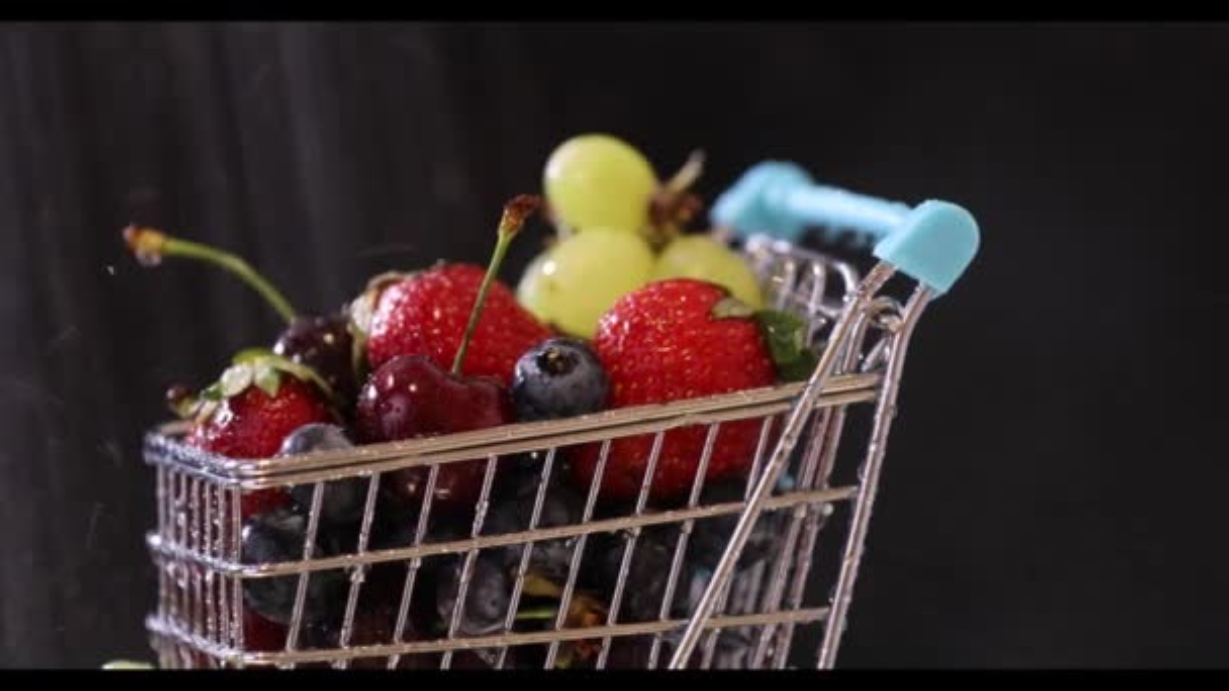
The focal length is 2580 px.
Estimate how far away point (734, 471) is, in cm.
35.8
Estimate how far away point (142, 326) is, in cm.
41.2
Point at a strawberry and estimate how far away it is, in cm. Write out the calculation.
Pixel: (682, 368)
Edge pixels: (607, 498), (738, 302)
Span in the image = sqrt((738 - 607)**2 + (498 - 302)**2) = 236 px
Physical span ~ 3.3 cm
Distance = focal length * physical span / span in the image = 2580 * 3.3 / 236 = 36.1 cm
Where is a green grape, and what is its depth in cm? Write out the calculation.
Pixel: (585, 277)
Edge pixels: (526, 308), (647, 243)
Span in the image = sqrt((647 - 526)**2 + (308 - 243)**2) = 137 px
Physical span ~ 2.3 cm
Distance = focal length * physical span / span in the image = 2580 * 2.3 / 137 = 43.3 cm
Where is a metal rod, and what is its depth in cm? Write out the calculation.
Pixel: (779, 461)
Edge pixels: (674, 667), (880, 263)
Span in the image = sqrt((880 - 674)**2 + (667 - 263)**2) = 453 px
Physical span ~ 5.9 cm
Distance = focal length * physical span / span in the image = 2580 * 5.9 / 453 = 33.6 cm
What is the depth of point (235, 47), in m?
0.433
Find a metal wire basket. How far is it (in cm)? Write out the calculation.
Pixel: (655, 552)
Edge pixels: (158, 655), (971, 255)
Span in the image = sqrt((971 - 158)**2 + (655 - 255)**2) = 906 px
Physical span ~ 12.4 cm
Distance = focal length * physical span / span in the image = 2580 * 12.4 / 906 = 35.3 cm
